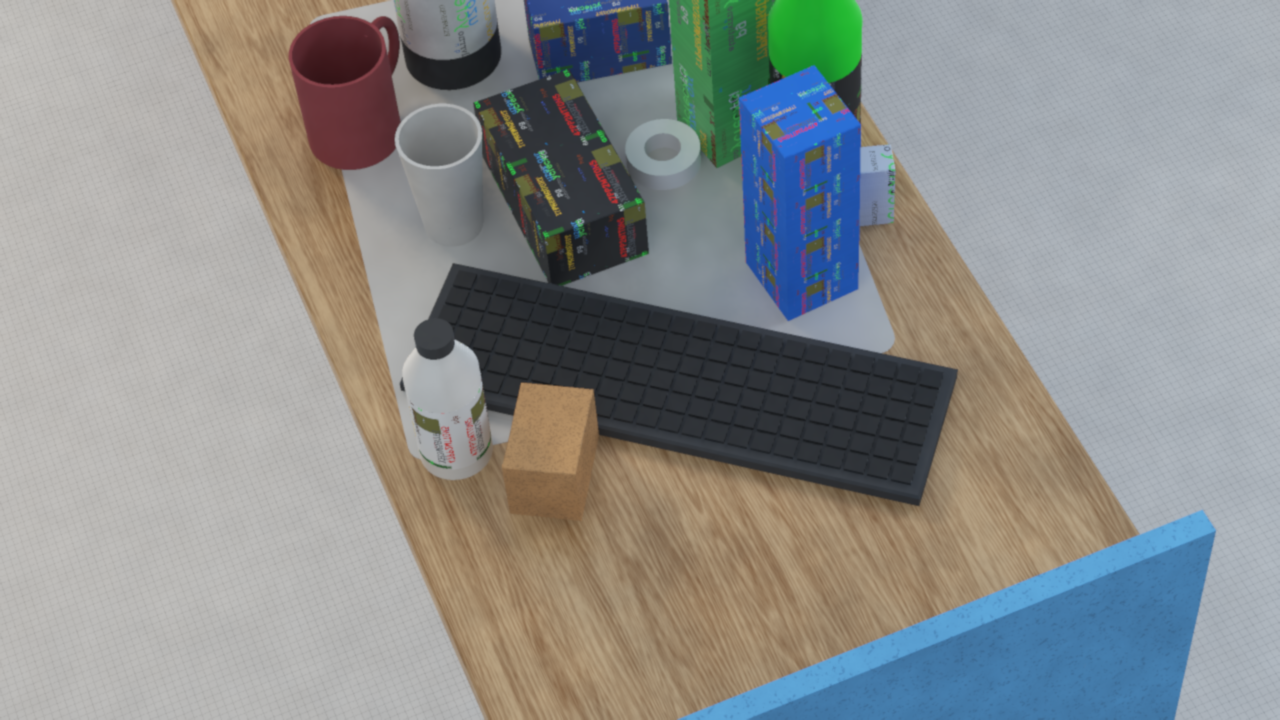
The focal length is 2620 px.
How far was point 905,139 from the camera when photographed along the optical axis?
10.977ft

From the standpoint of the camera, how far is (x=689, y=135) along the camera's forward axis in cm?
226.7

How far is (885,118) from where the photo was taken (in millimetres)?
3369

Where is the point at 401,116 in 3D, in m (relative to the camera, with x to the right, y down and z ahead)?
(-0.212, -0.216, 2.325)

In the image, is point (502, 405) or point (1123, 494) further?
point (1123, 494)

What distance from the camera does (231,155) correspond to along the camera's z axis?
3.395 metres

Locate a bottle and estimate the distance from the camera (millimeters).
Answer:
(447, 403), 2007 millimeters

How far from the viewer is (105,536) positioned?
3.053 metres

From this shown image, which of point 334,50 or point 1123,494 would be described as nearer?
point 334,50

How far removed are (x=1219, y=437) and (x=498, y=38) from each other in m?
1.131

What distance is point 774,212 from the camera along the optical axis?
207.7 cm

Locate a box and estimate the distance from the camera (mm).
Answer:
[562, 178], 2180 mm

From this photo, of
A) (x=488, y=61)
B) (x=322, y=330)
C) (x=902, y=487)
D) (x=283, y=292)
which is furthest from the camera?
(x=283, y=292)

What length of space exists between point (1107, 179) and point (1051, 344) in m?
0.271

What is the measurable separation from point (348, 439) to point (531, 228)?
98.6 cm

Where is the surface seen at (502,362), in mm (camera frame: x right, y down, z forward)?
(-112, 2, 2135)

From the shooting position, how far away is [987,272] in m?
3.211

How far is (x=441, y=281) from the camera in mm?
2211

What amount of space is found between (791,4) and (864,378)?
304 mm
